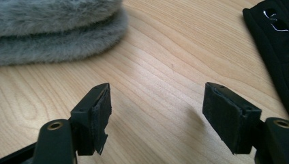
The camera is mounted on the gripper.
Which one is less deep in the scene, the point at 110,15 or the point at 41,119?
Should be the point at 41,119.
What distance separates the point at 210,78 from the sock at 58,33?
~13.5 cm
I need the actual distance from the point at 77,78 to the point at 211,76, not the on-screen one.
Just about 11.5 cm.
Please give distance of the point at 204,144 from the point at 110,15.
Looks like 12.8 cm.
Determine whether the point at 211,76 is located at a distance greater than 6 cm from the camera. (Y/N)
Y
